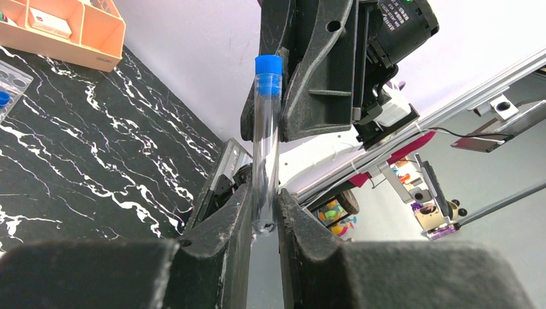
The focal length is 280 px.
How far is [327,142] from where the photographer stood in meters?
0.55

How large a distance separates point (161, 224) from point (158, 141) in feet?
0.62

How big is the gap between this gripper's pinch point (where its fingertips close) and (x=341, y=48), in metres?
0.11

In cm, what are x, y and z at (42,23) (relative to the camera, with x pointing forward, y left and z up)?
(44.4, 36.5, 21.6)

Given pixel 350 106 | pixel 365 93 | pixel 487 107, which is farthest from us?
pixel 487 107

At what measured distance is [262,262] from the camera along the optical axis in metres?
0.63

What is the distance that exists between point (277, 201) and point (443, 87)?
787 mm

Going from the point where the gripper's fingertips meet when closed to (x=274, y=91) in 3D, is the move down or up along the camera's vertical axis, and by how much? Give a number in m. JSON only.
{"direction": "up", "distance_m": 0.049}

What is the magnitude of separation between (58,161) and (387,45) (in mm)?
433

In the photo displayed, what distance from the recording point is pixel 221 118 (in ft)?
2.60

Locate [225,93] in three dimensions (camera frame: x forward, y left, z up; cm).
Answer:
(75.8, 11.5, 17.3)

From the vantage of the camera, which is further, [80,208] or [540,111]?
[540,111]

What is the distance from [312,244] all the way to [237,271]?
0.071 ft

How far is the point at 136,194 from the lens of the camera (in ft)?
1.50

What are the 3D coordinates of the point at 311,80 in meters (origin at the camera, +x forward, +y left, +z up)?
(0.156, -0.025, 0.043)

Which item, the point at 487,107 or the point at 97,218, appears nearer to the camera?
the point at 97,218

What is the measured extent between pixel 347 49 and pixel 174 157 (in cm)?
48.5

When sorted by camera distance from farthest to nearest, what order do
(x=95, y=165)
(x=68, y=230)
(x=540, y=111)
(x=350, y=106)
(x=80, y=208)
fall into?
(x=540, y=111) → (x=95, y=165) → (x=80, y=208) → (x=68, y=230) → (x=350, y=106)

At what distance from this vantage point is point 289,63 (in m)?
0.18

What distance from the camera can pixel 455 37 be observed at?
66.5 centimetres

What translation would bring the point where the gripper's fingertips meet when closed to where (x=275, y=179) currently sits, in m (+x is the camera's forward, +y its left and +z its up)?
(-0.018, -0.006, 0.008)

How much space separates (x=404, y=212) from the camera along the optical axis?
2.69 m

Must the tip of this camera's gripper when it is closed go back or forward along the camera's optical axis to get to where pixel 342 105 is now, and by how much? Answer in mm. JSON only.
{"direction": "forward", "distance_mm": 35}

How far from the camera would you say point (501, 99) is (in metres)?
0.70

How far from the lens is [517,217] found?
2344 mm

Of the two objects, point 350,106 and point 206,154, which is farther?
point 206,154

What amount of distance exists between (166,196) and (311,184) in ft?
1.64
